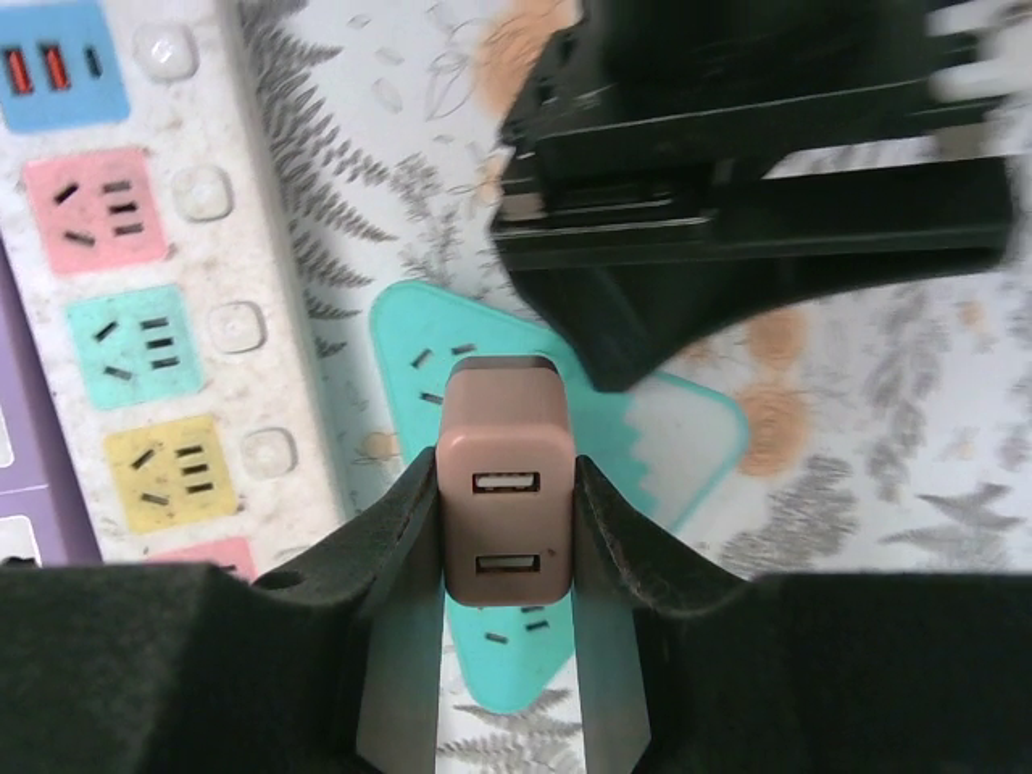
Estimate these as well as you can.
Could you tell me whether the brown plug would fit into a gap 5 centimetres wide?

Yes

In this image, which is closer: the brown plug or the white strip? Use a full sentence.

For the brown plug versus the white strip, closer to the camera is the brown plug.

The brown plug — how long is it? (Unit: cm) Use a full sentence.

The longest measurement of the brown plug is around 5.3 centimetres.

